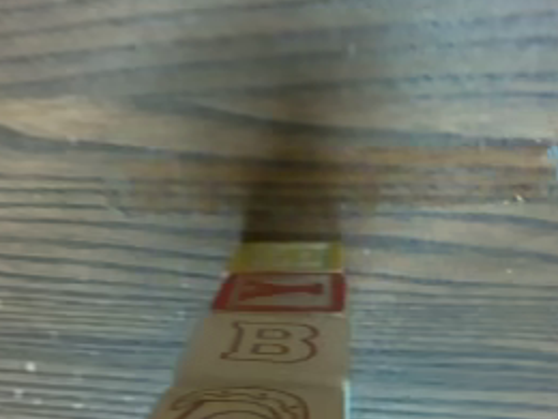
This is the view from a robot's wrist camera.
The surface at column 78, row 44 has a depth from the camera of 199 millimeters.
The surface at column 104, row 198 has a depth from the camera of 207 millimeters.
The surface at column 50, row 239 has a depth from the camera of 211 millimeters.
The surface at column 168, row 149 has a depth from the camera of 202 millimeters.
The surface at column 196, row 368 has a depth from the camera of 118 millimeters.
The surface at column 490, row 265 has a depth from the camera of 201 millimeters.
